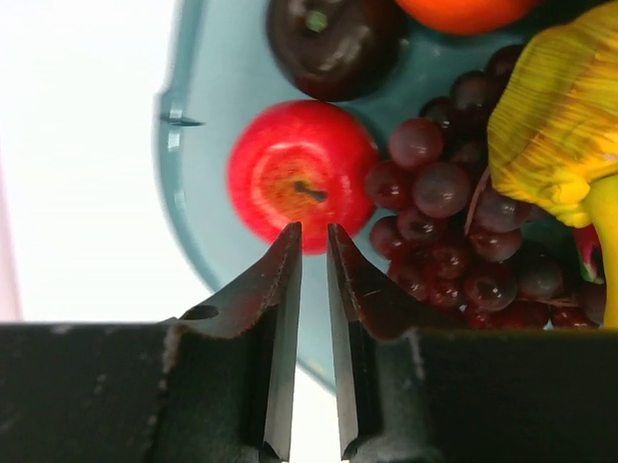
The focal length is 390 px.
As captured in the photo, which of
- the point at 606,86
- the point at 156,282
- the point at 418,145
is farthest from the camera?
the point at 156,282

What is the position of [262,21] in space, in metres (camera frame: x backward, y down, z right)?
(-0.212, -0.114, -0.025)

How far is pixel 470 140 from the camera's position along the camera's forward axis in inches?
5.96

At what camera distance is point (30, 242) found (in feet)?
1.713

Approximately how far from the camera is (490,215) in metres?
0.137

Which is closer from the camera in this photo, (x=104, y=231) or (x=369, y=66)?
(x=369, y=66)

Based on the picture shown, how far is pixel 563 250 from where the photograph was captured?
6.62 inches

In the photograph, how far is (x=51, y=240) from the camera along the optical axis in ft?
1.744

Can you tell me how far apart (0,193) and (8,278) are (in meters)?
0.117

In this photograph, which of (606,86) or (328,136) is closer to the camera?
(606,86)

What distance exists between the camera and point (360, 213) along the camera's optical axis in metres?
0.191

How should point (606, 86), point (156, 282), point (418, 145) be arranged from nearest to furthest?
point (606, 86) < point (418, 145) < point (156, 282)

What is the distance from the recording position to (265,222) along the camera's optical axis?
7.86 inches

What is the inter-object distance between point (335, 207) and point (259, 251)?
67 mm

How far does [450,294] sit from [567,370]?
0.140m

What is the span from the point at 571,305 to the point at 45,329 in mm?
201

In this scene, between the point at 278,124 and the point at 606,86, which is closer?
the point at 606,86

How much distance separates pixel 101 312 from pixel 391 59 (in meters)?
0.471

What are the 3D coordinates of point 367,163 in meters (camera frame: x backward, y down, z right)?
(-0.189, -0.033, 0.028)

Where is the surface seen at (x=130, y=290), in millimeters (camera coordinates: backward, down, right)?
(-449, 68, -206)

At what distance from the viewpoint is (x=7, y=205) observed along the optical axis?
487 mm

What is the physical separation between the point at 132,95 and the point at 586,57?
395 millimetres

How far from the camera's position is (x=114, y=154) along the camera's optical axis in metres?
0.422
